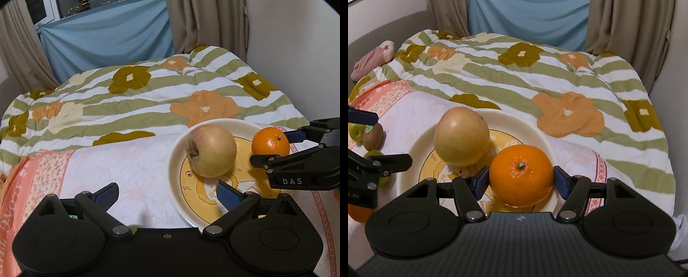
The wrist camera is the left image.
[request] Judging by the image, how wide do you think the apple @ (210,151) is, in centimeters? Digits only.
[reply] 6.9
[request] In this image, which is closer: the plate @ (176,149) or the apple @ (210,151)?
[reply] apple
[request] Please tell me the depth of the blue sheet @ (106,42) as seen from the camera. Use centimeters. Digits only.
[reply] 107.3
